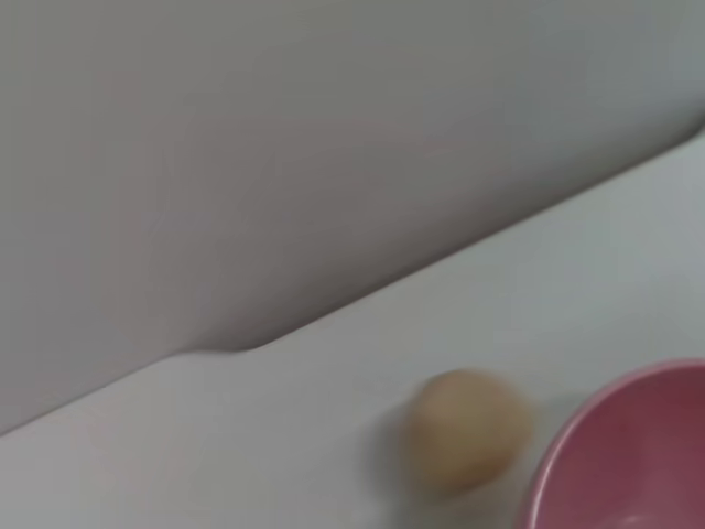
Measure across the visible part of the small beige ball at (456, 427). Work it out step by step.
Physical size ≈ 5.7 cm
Endpoints: (417, 391), (504, 471)
Apparent size = √((504 − 417)² + (471 − 391)²) = 118 px
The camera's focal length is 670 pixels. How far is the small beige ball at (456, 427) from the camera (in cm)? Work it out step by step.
Distance = focal length × physical size / apparent size = 670 × 5.7 / 118 = 32.4 cm
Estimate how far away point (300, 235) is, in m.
0.383
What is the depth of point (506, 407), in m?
0.309
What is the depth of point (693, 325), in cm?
34.9
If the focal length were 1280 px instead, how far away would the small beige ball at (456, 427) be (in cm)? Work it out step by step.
Distance = focal length × physical size / apparent size = 1280 × 5.7 / 118 = 61.8 cm
